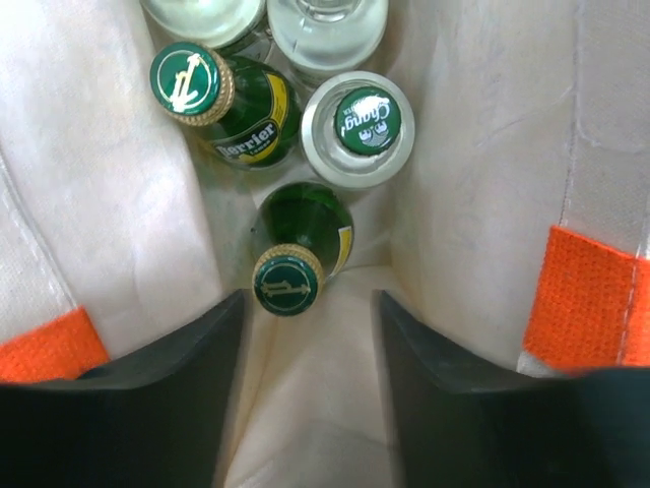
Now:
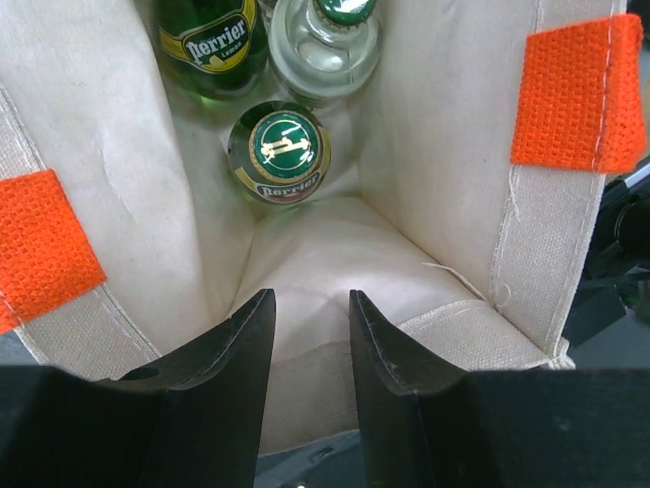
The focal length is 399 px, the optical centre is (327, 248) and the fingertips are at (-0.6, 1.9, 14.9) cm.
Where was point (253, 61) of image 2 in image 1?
[287, 143]
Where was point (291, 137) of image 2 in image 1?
[291, 281]
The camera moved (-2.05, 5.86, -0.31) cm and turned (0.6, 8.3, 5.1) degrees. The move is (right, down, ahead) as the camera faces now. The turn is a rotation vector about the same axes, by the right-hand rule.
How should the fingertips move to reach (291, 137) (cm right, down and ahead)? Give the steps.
Same point in image 1: (291, 281)
Lens distortion: small
With the camera's turn undone = (291, 281) rotated by (-0.6, -8.3, -5.1) degrees = (235, 292)
Disparity in y = 292 - 137 = 155 px
Pixels from centre = 292 - 248 = 44 px
Depth = (focal length * move down - pixels from centre * move ahead) / disparity = (399 * 5.86 - 44 * (-0.31)) / 155 = (2338.14 - (-13.64)) / 155 = 2351.78 / 155 = 15.2 cm
Right of the camera = (x - centre x) * depth / focal length = (291 - 327) * 15.2 / 399 = -1.4 cm
Down from the camera = (y - centre y) * depth / focal length = (137 - 248) * 15.2 / 399 = -4.2 cm
From the fingertips = (right, down, depth) - fingertips = (-1.4, -4.2, 15.2) - (-0.6, 1.9, 14.9) = (-0.8, -6.1, 0.3) cm
Between the fingers? no
